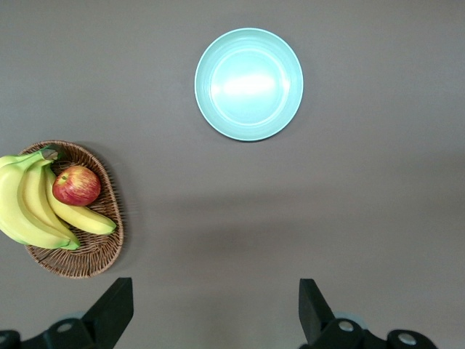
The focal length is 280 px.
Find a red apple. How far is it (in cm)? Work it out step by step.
Pixel: (76, 186)
Edge pixels: (59, 175), (95, 199)
Apparent span = √((95 − 59)² + (199 − 175)²) = 43 px
Actual span ≈ 7.4 cm
Depth = focal length × actual span ÷ apparent span = 280 × 7.4 ÷ 43 = 48.2 cm
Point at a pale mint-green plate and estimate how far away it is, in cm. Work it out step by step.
Pixel: (248, 84)
Edge pixels: (248, 27), (248, 141)
Apparent span = 141 − 27 = 114 px
Actual span ≈ 19.9 cm
Depth = focal length × actual span ÷ apparent span = 280 × 19.9 ÷ 114 = 48.9 cm
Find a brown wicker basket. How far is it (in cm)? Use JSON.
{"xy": [94, 255], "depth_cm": 57.8}
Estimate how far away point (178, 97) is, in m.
0.535
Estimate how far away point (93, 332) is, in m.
0.110
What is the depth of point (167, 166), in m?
0.557
